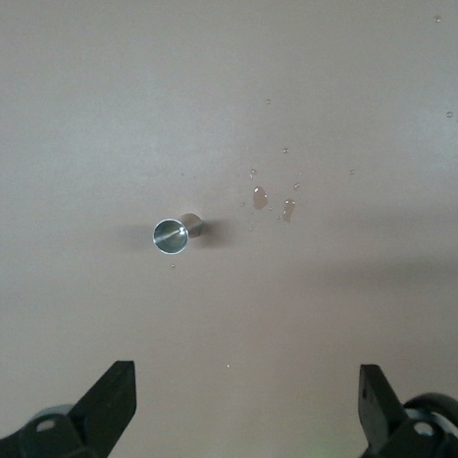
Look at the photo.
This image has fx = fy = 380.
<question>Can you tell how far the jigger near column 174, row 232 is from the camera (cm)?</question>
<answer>53.1 centimetres</answer>
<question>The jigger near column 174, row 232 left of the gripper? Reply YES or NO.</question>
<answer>YES</answer>
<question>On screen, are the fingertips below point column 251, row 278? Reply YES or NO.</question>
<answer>YES</answer>
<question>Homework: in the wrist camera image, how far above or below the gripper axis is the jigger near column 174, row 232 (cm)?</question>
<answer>3.9 centimetres up</answer>
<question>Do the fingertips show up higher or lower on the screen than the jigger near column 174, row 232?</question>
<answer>lower</answer>
